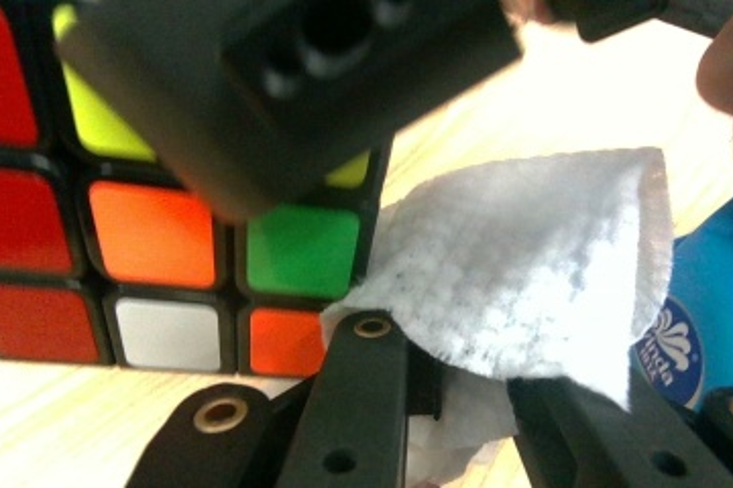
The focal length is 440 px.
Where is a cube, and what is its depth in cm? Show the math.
Location: (176, 245)
Edge pixels: (95, 229), (214, 241)
Size in the image = √((214 - 95)² + (241 - 229)²) = 120 px
Actual size ≈ 1.3 cm
Depth = focal length × actual size / size in the image = 440 × 1.3 / 120 = 4.8 cm
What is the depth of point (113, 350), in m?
0.061
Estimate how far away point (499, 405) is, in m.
0.083
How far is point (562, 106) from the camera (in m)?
0.268
